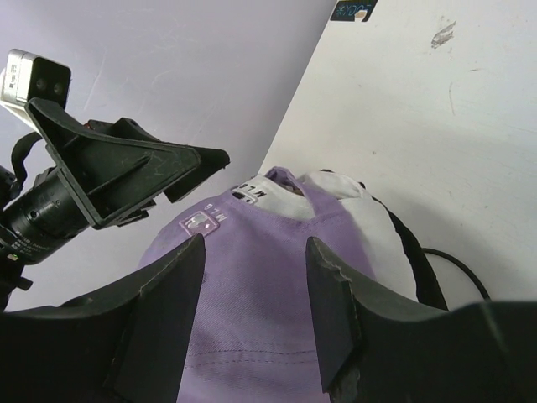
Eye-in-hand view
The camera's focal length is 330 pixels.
Q: If a robot misplaced the white cap located at (373, 231) onto the lavender cap located at (252, 319)'s location, which direction in the image fixes it, left or right?
Options: left | right
A: right
Q: To make the white cap located at (373, 231)'s bounding box enclose the lavender cap located at (252, 319) as well, do you extend it on the left or right side?
Options: right | left
A: left
